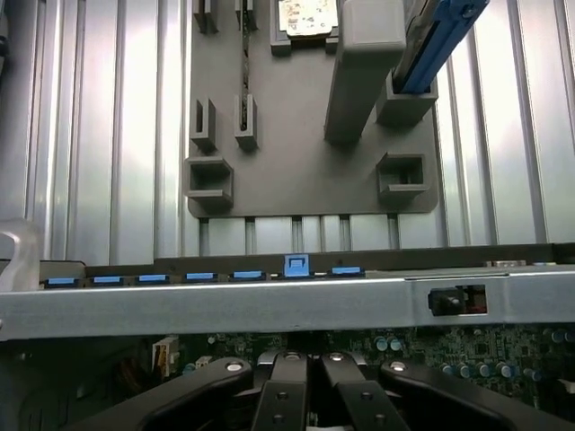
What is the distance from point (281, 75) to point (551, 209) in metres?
0.252

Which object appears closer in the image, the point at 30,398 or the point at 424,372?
the point at 424,372

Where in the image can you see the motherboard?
[431, 345]

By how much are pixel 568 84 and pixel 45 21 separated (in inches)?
18.95

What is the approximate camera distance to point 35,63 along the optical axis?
32.9cm

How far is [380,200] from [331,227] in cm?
4.6

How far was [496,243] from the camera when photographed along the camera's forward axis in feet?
0.936

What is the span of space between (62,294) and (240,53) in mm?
259

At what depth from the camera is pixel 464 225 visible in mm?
289

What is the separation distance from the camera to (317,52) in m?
0.311

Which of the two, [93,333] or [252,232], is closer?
[93,333]

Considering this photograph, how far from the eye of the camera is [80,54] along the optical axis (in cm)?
32.9

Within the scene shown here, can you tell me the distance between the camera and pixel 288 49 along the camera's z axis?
0.306 meters

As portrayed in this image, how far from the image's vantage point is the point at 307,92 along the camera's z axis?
307mm

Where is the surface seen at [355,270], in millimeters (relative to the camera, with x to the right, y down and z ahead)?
(28, 21, 146)

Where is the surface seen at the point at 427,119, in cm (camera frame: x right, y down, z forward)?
(12.1, -8.6, 30.3)

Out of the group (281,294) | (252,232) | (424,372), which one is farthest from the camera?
(252,232)

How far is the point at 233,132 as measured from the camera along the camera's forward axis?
1.002 ft
